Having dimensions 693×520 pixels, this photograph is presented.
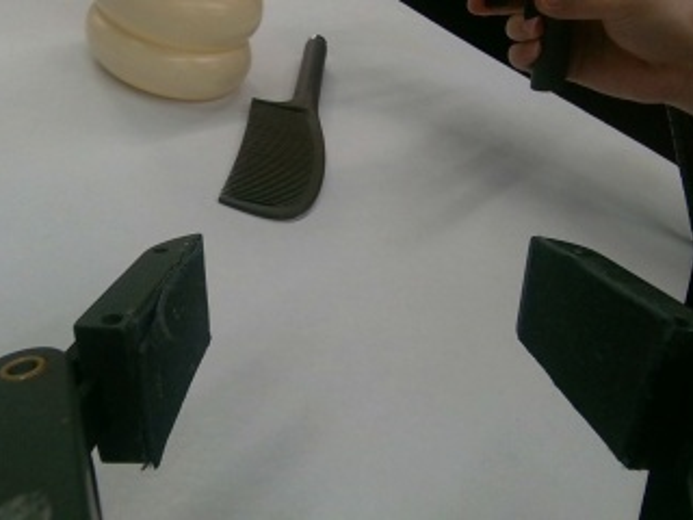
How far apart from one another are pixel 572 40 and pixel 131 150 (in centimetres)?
30.0

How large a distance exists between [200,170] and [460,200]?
0.174 meters

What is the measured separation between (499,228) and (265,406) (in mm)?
211

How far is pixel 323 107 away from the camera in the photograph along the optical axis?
13.85 inches

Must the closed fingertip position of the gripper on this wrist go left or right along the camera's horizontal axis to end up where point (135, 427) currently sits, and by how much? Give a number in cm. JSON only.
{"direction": "left", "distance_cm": 3.4}

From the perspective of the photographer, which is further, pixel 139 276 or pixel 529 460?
pixel 529 460

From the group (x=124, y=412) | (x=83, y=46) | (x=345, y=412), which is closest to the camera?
(x=124, y=412)

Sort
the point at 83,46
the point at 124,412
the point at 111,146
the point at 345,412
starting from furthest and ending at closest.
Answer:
the point at 83,46, the point at 111,146, the point at 345,412, the point at 124,412

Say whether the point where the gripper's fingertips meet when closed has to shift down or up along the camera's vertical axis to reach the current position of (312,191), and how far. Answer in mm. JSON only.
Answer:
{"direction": "up", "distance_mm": 41}

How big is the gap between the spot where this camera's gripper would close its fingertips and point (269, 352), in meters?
0.092

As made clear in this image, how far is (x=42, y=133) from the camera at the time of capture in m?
0.227

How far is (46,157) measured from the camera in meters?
0.218

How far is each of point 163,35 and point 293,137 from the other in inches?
3.61

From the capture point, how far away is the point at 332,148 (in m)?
0.314

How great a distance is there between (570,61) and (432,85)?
138 millimetres

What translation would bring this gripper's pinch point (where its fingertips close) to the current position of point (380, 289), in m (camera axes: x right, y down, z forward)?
(0.014, 0.013, 0.126)

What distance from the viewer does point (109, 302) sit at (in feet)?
0.227

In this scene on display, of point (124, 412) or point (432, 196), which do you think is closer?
point (124, 412)

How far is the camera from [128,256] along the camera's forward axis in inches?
7.71

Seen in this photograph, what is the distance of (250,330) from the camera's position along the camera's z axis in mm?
193

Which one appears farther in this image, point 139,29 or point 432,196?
point 432,196

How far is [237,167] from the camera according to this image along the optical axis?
0.845 ft

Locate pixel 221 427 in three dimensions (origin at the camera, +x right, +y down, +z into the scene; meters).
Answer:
(-0.044, 0.059, 0.161)

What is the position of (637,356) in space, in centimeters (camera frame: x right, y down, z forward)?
(4.8, 1.6, 8.0)

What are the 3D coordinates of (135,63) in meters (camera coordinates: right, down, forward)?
(-0.123, -0.114, 0.265)

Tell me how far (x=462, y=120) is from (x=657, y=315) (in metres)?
0.372

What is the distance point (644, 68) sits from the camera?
0.321m
